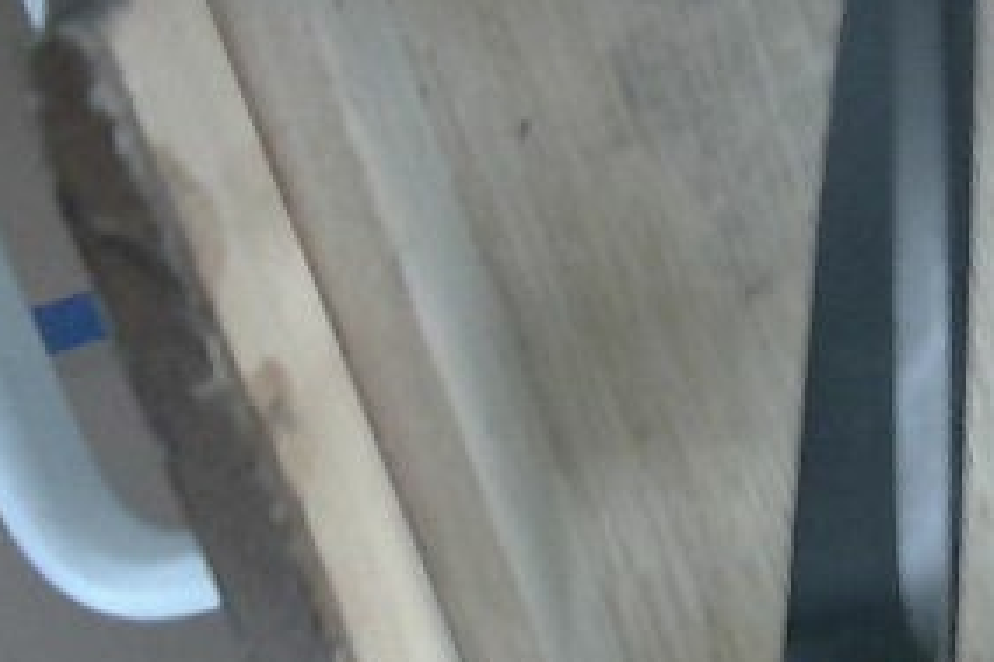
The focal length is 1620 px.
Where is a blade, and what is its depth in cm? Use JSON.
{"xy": [883, 383], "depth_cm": 13.2}
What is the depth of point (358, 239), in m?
0.186
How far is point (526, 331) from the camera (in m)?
0.214
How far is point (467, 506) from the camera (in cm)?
19.1
